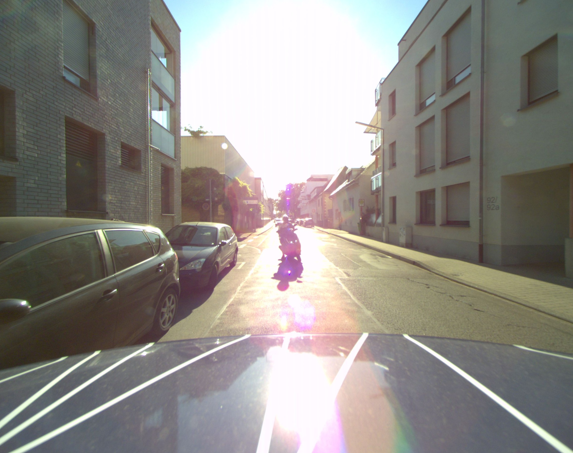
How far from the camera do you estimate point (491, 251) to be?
7001 mm

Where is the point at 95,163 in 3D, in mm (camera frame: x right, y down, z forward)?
(-5323, -1749, 6363)

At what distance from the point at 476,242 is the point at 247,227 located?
23742mm

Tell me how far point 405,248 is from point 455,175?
13.6 feet

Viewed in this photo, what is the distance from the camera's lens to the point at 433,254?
9.68 metres

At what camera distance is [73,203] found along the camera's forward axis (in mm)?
5761

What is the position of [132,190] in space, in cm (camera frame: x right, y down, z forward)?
(-514, -122, 764)

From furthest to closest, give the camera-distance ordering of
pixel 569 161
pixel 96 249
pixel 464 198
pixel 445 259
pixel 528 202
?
1. pixel 445 259
2. pixel 464 198
3. pixel 528 202
4. pixel 569 161
5. pixel 96 249

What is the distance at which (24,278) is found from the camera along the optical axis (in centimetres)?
168

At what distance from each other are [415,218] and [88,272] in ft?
39.2

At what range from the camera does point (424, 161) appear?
1045cm

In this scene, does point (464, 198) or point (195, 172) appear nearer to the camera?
point (464, 198)

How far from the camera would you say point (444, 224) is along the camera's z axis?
9.15 meters

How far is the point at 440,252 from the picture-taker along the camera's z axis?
9237 mm

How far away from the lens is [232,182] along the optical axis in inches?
942

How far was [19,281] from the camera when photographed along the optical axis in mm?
1691

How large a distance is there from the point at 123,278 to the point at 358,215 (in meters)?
19.6

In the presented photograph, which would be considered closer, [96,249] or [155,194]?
[96,249]

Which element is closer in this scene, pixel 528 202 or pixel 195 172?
pixel 528 202

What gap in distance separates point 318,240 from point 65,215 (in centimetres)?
1586

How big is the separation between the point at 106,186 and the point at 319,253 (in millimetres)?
9041

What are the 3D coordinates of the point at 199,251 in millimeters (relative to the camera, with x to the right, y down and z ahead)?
(-2092, 599, 5515)

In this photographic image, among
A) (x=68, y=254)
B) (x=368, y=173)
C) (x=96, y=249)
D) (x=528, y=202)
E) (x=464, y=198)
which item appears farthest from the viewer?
(x=368, y=173)
